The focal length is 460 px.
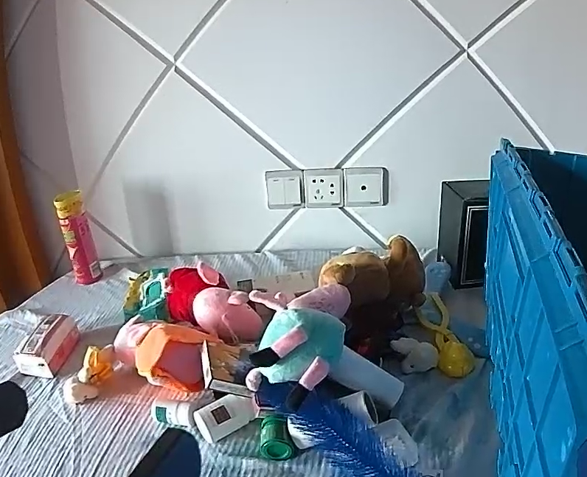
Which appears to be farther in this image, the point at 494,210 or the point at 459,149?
the point at 459,149

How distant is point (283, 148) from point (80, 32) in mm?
560

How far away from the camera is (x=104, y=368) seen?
63.6cm

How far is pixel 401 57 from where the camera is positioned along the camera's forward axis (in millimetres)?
838

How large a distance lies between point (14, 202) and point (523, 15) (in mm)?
1184

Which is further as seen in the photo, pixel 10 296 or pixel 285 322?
pixel 10 296

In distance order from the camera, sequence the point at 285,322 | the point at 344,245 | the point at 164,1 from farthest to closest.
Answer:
the point at 344,245 > the point at 164,1 > the point at 285,322

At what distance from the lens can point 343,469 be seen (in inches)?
17.20

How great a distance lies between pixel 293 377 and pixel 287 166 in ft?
1.866

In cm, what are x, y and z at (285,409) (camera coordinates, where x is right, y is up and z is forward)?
(-1.4, -19.4, 49.5)

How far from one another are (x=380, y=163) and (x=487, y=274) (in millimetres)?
418

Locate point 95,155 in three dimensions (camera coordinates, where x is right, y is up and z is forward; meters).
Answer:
(-0.474, 0.206, 0.996)

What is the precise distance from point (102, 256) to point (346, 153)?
662mm

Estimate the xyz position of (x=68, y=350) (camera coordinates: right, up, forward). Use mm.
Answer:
(-414, -182, 733)

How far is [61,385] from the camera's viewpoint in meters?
0.666

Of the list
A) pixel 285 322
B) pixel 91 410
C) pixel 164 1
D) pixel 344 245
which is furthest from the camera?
pixel 344 245

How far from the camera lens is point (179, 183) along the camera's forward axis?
100.2 centimetres

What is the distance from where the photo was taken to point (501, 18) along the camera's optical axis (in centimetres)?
76.8

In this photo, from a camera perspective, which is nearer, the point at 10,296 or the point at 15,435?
the point at 15,435

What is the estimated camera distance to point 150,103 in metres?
0.932

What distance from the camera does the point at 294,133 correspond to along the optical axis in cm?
92.9

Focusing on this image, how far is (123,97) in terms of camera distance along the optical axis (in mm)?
932

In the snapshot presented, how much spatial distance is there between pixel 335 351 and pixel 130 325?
0.352 meters
